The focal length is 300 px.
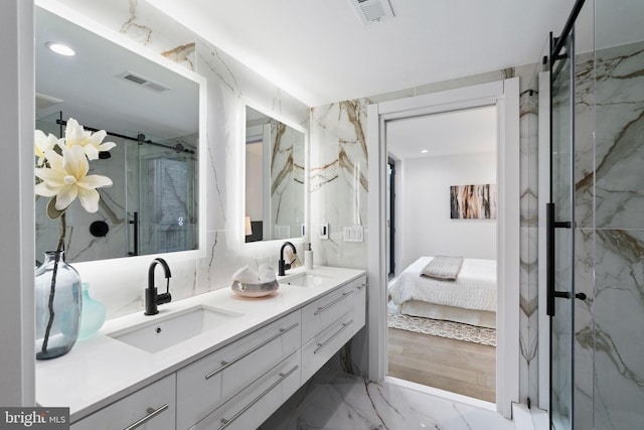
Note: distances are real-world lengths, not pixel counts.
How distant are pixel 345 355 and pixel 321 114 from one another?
6.76ft

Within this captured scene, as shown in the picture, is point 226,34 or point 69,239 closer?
point 69,239

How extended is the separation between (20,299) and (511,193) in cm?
222

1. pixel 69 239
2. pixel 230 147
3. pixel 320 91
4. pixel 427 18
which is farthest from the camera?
pixel 320 91

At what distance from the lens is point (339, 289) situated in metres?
1.90

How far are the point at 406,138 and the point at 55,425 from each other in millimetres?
4534

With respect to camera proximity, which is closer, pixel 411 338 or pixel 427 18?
pixel 427 18

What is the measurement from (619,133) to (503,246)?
97 centimetres

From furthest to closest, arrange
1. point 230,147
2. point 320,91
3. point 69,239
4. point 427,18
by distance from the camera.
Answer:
point 320,91 → point 230,147 → point 427,18 → point 69,239

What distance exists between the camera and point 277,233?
2229 mm

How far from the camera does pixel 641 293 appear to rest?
3.58 feet

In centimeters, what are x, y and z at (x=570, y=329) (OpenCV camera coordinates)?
(111, 51, 133)

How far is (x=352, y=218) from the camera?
2439 millimetres

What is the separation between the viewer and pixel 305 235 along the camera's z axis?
2555mm

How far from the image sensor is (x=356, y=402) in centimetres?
206

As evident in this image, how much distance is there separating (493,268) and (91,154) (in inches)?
175

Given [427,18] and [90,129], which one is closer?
[90,129]

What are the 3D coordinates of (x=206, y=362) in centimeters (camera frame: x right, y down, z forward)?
(-38, 49, 98)

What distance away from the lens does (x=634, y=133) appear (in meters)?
1.09

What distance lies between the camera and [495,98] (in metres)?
1.98

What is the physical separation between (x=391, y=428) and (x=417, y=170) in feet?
16.3

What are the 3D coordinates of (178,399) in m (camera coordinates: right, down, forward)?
(-0.43, 0.55, 0.89)

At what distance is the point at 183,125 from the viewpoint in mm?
1521
